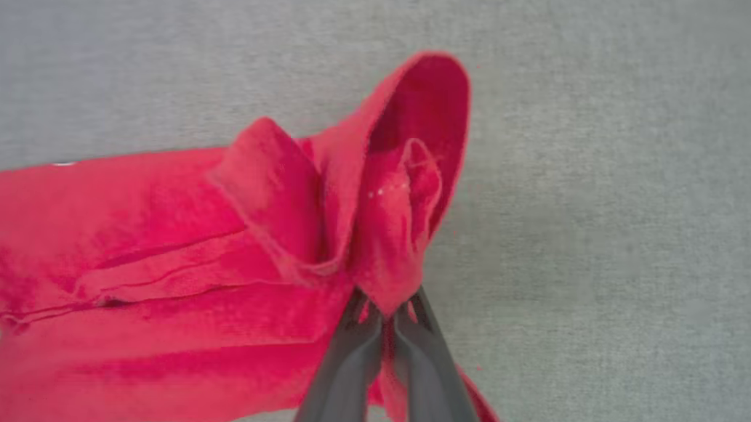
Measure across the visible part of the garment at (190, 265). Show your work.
Physical span ≈ 14.0 cm
Edges: (159, 153), (233, 419)
Apparent span = sqrt((233 - 159)^2 + (419 - 153)^2) = 276 px
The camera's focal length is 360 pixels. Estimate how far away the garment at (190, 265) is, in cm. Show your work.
Depth = focal length * physical span / apparent span = 360 * 14.0 / 276 = 18.3 cm
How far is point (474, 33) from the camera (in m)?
0.163
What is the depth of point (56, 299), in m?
0.185
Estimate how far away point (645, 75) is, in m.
0.156
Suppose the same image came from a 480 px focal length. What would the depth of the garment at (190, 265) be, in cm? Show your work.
Depth = focal length * physical span / apparent span = 480 * 14.0 / 276 = 24.3 cm
